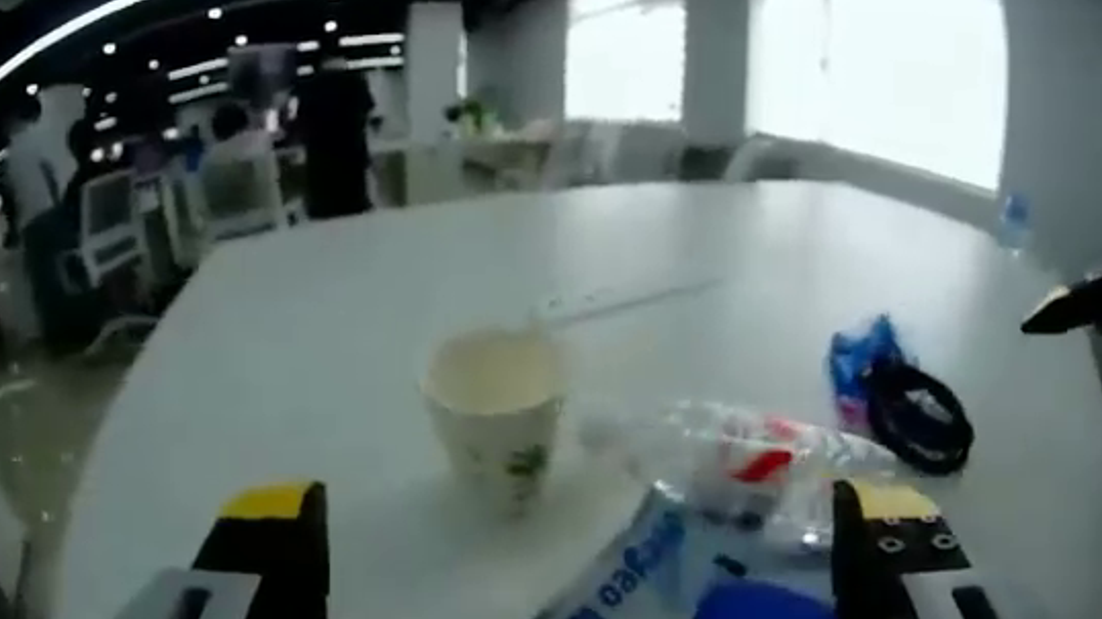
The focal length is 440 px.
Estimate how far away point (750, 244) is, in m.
0.68
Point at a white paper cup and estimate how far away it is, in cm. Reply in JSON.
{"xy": [492, 386], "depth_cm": 20.1}
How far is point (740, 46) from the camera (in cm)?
244.7
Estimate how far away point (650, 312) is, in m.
0.44
